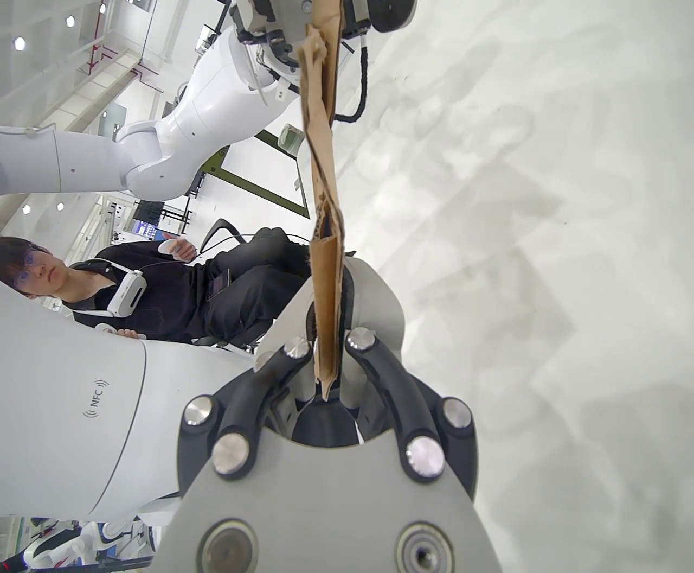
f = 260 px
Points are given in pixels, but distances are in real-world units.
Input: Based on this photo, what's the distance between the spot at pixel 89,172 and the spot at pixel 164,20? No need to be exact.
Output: about 6867 millimeters
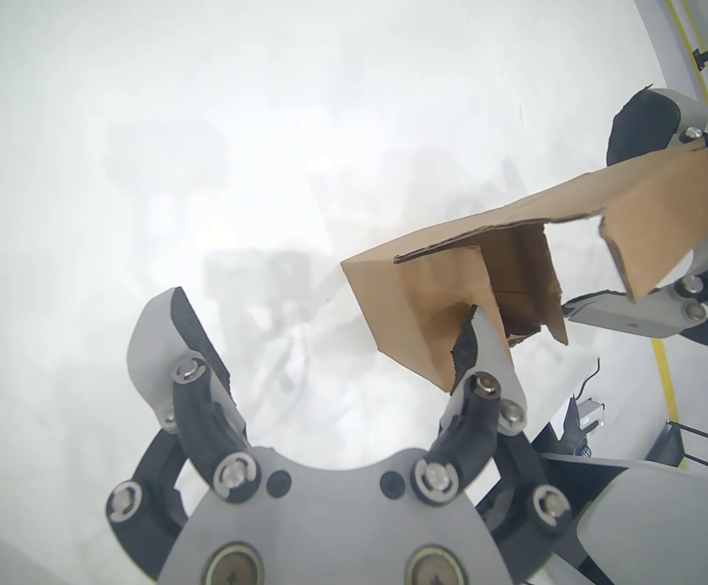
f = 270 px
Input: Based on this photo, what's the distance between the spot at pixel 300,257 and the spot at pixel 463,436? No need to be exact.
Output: about 151 millimeters
